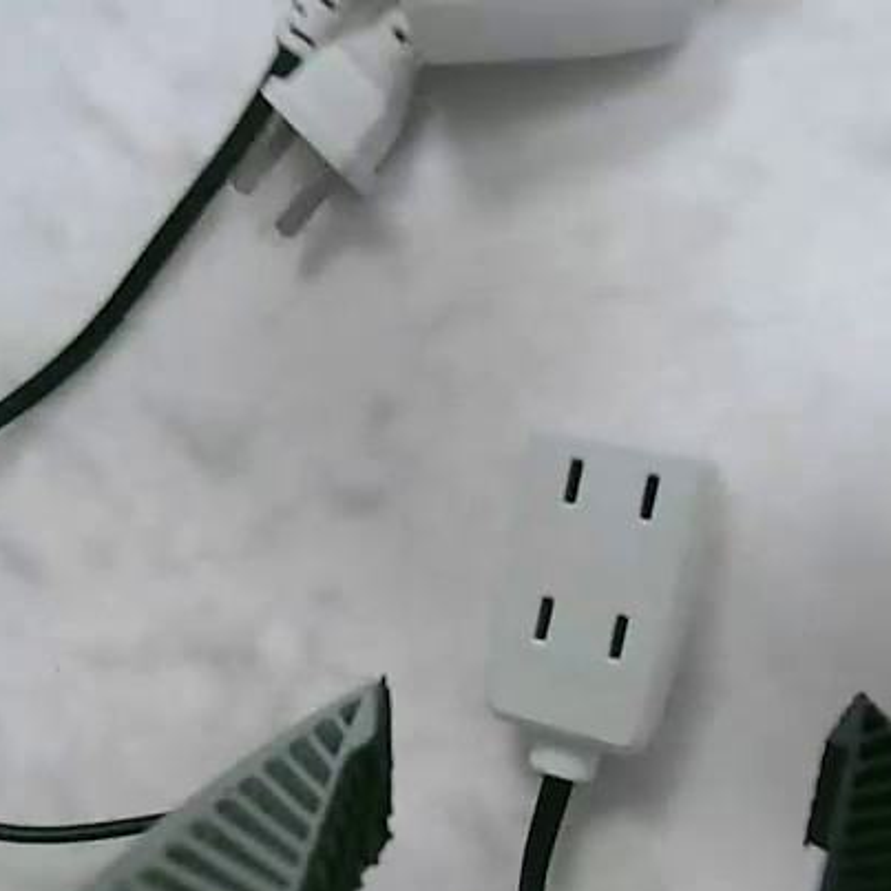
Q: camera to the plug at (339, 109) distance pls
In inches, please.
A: Depth: 7.0 in.
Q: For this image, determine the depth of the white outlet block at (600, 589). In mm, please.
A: The depth is 160 mm.
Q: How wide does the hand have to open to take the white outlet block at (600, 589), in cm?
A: Looks like 3.1 cm.
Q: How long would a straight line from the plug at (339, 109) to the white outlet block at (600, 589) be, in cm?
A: I'd say 9.6 cm.
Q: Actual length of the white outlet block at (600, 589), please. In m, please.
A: About 0.048 m.
